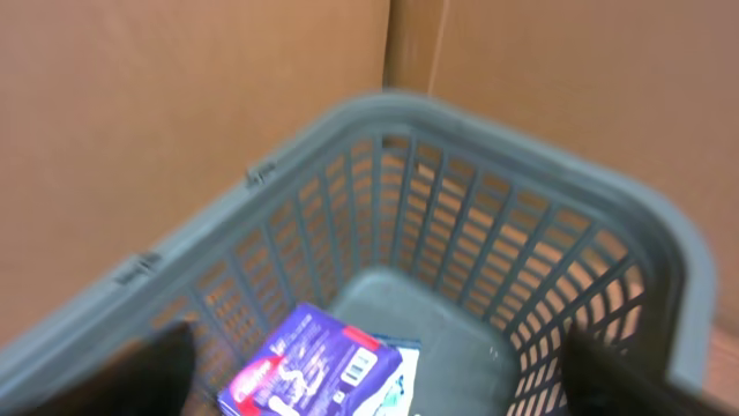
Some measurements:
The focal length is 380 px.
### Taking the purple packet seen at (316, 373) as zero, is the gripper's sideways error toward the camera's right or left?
right

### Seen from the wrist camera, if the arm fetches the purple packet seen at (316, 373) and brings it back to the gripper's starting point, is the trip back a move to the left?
no

